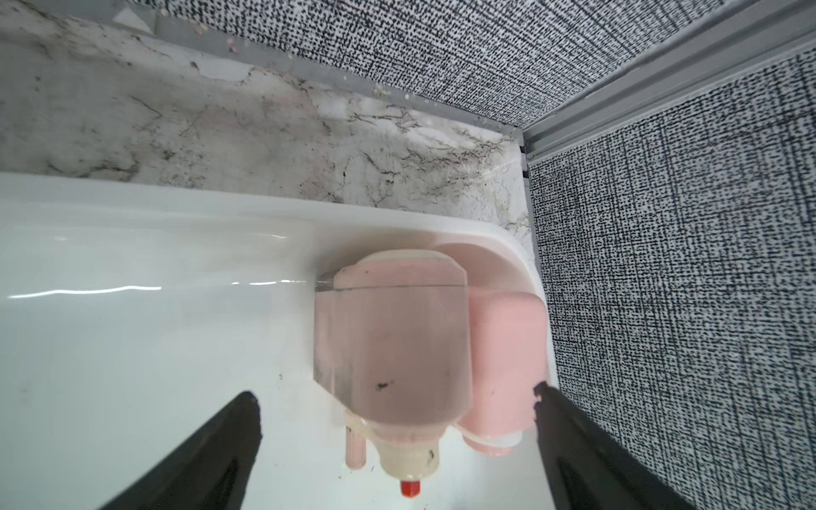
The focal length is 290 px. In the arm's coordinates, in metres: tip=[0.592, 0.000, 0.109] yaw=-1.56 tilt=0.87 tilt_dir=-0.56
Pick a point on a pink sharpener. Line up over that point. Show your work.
Pink sharpener: pixel (393, 344)
Spot straight below the gripper: (392, 406)
Error right in the image ≈ -0.001 m
Error up in the image ≈ 0.020 m
Image right, in the arm's axes = (cos(yaw), sin(yaw)) = (cos(-1.56), sin(-1.56)) = (0.011, -1.000)
Image up, in the arm's axes = (-sin(yaw), cos(yaw)) = (1.000, 0.011)
Move = error right × image right + error up × image up = -0.001 × (0.011, -1.000) + 0.020 × (1.000, 0.011) = (0.020, 0.001) m
New position = tip + move = (0.592, 0.000) + (0.020, 0.001) = (0.612, 0.001) m
Length of the move = √(0.020² + 0.001²) = 0.02002 m
Already lined up (within 0.02 m)? 0.02002 ≥ 0.02, so no
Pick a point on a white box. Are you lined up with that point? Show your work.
White box: pixel (133, 198)
Spot straight below the gripper: (392, 406)
Error right in the image ≈ -0.079 m
Error up in the image ≈ 0.057 m
Image right, in the arm's axes = (cos(yaw), sin(yaw)) = (cos(-1.56), sin(-1.56)) = (0.011, -1.000)
Image up, in the arm's axes = (-sin(yaw), cos(yaw)) = (1.000, 0.011)
Move = error right × image right + error up × image up = -0.079 × (0.011, -1.000) + 0.057 × (1.000, 0.011) = (0.056, 0.080) m
New position = tip + move = (0.592, 0.000) + (0.056, 0.080) = (0.648, 0.080) m
Length of the move = √(0.056² + 0.080²) = 0.098 m
Lined up (within 0.02 m)? 0.098 ≥ 0.02, so no
